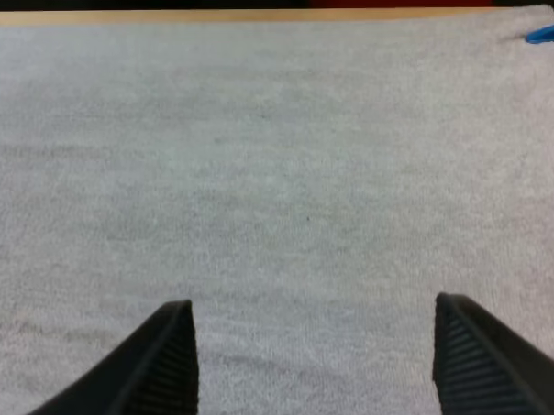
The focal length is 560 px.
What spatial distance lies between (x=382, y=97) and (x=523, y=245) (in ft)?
0.714

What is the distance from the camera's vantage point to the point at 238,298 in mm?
396

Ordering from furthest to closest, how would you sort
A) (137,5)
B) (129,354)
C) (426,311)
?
(137,5)
(426,311)
(129,354)

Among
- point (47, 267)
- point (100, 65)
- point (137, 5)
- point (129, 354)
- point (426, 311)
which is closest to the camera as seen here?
point (129, 354)

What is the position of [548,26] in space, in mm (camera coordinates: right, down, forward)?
(298, -199, 616)

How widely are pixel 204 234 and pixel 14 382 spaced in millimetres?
165

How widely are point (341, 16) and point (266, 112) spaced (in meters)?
0.203

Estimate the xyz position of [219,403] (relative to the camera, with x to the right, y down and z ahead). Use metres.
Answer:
(-0.035, 0.120, 0.340)

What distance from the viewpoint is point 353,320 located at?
0.372 metres

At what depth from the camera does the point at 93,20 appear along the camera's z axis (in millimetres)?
721

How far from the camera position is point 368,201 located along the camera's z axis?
45.3 centimetres

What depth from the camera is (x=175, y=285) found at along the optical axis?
41.1 centimetres

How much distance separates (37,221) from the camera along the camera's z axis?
0.476 metres

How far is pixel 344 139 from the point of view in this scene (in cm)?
51.4

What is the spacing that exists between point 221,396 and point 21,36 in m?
0.565

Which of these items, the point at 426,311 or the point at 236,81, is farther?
the point at 236,81

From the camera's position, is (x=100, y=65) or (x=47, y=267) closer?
(x=47, y=267)

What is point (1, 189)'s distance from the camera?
509mm

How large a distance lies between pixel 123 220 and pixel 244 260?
0.116m

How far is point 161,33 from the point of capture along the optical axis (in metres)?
0.686

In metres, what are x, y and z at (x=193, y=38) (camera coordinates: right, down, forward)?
(-0.099, -0.201, 0.673)

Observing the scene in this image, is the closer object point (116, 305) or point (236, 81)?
point (116, 305)

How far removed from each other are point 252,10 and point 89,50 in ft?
0.669
